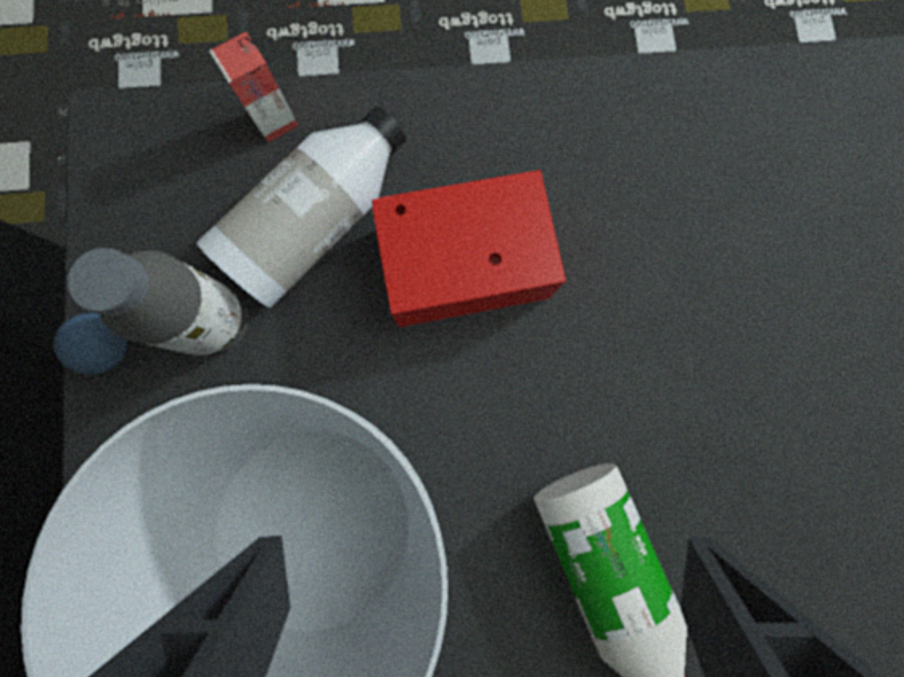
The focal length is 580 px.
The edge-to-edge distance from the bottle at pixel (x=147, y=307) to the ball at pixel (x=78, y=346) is 0.024 m.
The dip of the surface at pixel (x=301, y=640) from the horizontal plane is 76°.
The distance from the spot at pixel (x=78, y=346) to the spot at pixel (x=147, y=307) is 0.103 m.
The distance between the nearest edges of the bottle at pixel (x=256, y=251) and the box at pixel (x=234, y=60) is 0.031 m.
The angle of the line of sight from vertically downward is 7°.
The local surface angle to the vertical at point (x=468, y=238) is 90°.
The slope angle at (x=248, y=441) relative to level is 77°.
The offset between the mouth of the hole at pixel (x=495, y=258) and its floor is 0.009 m.
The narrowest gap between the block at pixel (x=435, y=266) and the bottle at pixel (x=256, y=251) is 0.007 m.
